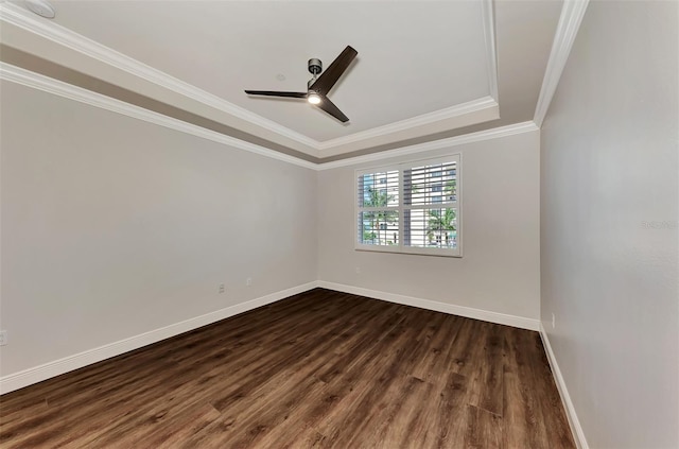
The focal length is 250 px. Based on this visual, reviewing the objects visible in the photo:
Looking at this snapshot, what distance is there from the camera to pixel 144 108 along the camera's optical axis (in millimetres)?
2645

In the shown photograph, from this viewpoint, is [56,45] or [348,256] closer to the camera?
[56,45]

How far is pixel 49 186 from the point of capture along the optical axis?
2.14 metres

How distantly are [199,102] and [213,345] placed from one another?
2681 millimetres

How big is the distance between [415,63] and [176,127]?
8.98ft

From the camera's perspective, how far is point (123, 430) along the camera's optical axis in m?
1.58

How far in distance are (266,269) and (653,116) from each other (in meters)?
4.06

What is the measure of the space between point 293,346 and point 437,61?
3122mm

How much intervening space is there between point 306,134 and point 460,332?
139 inches

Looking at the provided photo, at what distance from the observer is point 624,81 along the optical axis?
97 cm

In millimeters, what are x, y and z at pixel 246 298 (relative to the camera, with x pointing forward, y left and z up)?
(3738, 1396, -1117)

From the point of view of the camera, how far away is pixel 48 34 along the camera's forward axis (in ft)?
6.13

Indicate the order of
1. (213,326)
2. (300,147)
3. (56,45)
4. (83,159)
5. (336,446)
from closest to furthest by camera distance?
(336,446) < (56,45) < (83,159) < (213,326) < (300,147)

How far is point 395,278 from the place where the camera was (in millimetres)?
4105

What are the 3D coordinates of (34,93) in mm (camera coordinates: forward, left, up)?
(2074, 2546, 1089)

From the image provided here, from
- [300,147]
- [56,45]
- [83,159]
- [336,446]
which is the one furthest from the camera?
[300,147]

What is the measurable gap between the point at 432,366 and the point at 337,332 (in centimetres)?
112

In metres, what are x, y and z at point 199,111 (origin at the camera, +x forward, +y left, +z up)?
(2.78, 1.56, 1.26)

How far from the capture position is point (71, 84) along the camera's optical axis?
218 centimetres

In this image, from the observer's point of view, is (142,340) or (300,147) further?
(300,147)

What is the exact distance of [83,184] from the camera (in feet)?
7.59

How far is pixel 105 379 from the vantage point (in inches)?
83.0
